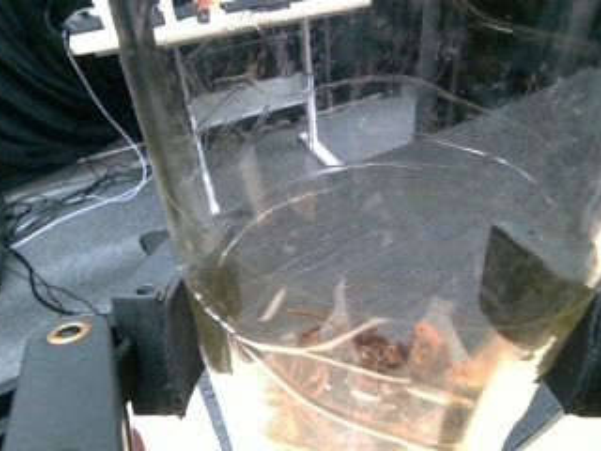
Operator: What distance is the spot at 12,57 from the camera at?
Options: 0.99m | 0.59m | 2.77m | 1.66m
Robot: 1.66m
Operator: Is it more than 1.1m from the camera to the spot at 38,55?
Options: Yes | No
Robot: Yes
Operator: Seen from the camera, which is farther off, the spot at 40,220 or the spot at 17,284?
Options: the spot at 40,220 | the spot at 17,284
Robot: the spot at 40,220
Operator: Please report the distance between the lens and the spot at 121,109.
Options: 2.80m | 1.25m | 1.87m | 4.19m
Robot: 1.87m
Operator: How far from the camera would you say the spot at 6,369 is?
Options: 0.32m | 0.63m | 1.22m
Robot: 1.22m
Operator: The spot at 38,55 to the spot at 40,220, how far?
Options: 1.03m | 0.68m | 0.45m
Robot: 0.68m
